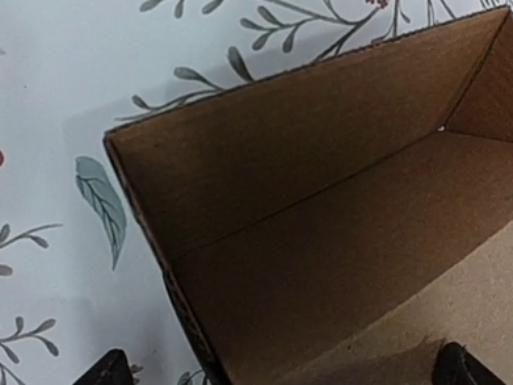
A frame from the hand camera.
Input: Is the cardboard at pixel x=349, y=212 positioned more than 0.6 in off the gripper's forward line of sight? Answer yes or no.
Output: Yes.
Input: Is 3 in forward too short, in the sense that the gripper's fingertips would stop short of the cardboard at pixel x=349, y=212? Answer yes or no.
Output: No.
